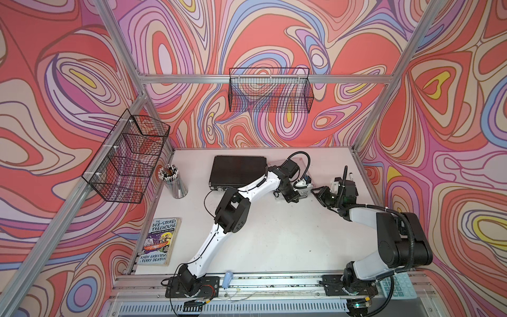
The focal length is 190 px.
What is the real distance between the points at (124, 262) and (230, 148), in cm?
79.0
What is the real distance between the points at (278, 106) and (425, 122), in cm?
63.3
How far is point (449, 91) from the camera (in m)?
0.663
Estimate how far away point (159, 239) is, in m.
0.839
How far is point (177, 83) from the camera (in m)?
0.943
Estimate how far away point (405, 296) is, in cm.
71.6
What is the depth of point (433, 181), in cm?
72.3
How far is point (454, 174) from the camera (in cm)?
64.5
